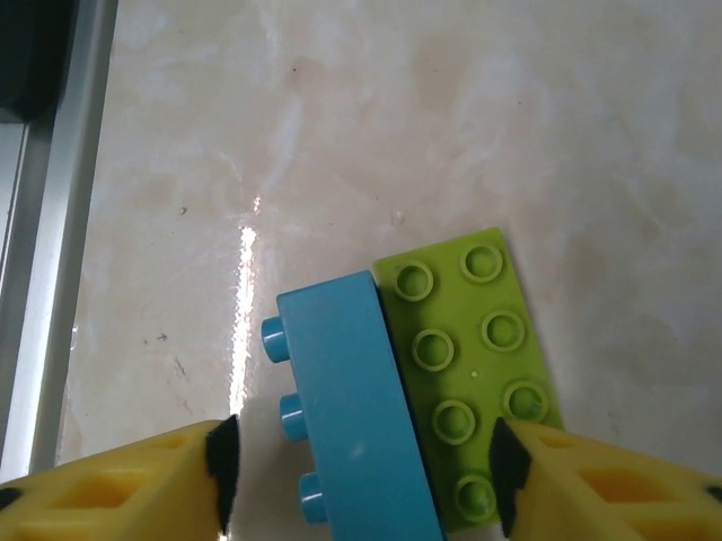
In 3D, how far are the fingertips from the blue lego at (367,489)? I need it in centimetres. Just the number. 1.4
